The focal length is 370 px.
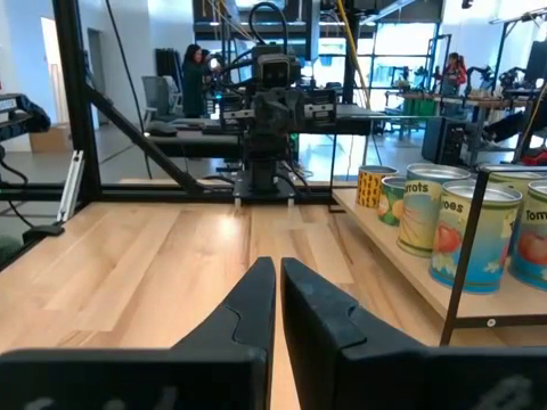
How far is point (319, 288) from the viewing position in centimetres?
8.2

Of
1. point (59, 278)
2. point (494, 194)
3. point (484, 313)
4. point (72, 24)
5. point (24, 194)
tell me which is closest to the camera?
point (484, 313)

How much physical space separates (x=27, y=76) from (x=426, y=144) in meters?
4.830

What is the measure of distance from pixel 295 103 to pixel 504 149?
4.897 metres

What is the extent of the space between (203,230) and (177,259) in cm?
11.0

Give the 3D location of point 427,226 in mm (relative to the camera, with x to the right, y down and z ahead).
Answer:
(179, 25, 443)

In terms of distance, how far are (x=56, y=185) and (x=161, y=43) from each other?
433.1 cm

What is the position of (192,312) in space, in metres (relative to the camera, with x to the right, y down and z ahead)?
(-0.091, 0.120, 0.403)

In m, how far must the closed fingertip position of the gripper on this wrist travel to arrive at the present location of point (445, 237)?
0.322

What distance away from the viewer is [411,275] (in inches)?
16.49

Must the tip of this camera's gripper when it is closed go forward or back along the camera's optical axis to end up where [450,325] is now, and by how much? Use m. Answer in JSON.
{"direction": "forward", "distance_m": 0.233}

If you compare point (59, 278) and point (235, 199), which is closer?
point (59, 278)

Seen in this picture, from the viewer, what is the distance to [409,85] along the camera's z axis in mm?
4497

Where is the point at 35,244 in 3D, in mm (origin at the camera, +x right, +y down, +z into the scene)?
(-373, 62, 548)

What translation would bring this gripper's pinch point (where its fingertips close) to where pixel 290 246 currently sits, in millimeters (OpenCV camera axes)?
(22, 45, 467)

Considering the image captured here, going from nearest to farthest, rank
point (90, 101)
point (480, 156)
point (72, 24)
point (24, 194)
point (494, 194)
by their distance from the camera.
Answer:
point (494, 194) → point (72, 24) → point (90, 101) → point (24, 194) → point (480, 156)

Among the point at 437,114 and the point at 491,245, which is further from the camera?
the point at 437,114

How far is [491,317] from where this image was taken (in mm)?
346

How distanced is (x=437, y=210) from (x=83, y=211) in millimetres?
619

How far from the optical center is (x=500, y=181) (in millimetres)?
446

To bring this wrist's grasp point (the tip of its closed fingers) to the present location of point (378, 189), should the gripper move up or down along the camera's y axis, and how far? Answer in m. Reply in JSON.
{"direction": "up", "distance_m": 0.044}

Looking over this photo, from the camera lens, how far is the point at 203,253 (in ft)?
1.773

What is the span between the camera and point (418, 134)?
16.811ft

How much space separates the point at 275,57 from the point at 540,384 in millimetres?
595

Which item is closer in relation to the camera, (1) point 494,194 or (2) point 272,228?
(1) point 494,194

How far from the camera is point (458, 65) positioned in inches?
171.96

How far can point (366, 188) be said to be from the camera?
0.620 meters
